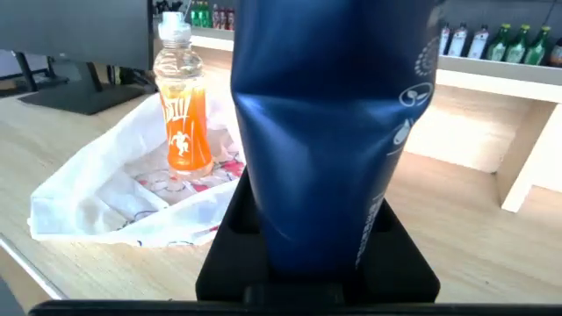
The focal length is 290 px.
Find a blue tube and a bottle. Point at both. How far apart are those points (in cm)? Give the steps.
Blue tube: at (335, 64), depth ≈ 4.2 cm
Bottle: at (178, 64), depth ≈ 37.8 cm
Gap in the image plane ≈ 17.8 cm
Depth gap = 37.8 − 4.2 = 33.6 cm
Total distance = √(gap in the image plane² + depth gap²) = √(17.8² + 33.6²) = 38.0 cm
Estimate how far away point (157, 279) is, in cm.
30.7
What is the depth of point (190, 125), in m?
0.420
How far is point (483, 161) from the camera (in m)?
0.509
